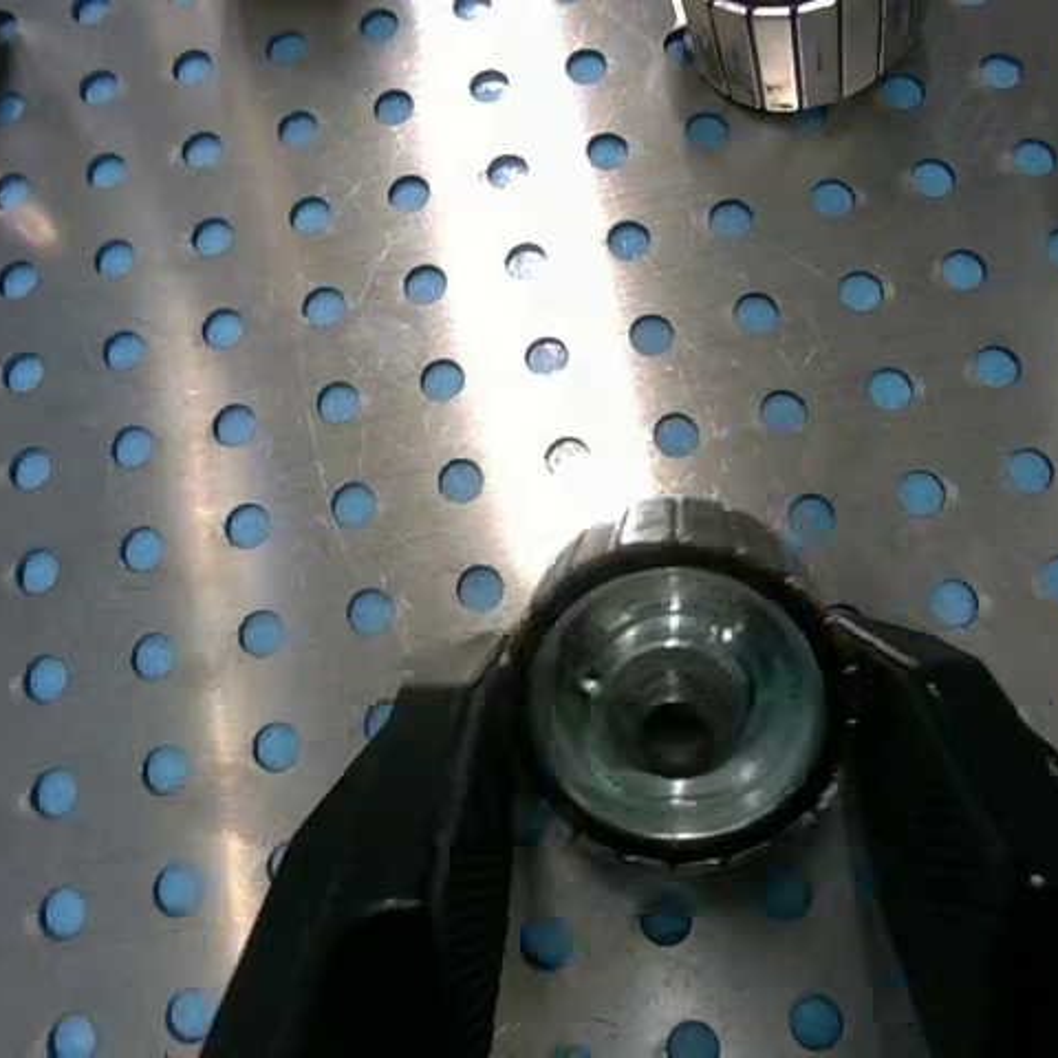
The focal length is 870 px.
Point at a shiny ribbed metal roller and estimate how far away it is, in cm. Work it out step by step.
Pixel: (774, 56)
Edges: (693, 56), (900, 56)
Size in the image = 900 - 693 = 207 px
Real size: about 3.1 cm
Depth = focal length * real size / size in the image = 870 * 3.1 / 207 = 13.0 cm
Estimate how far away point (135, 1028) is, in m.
0.109
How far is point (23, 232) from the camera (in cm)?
14.0
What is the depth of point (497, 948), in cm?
8.6
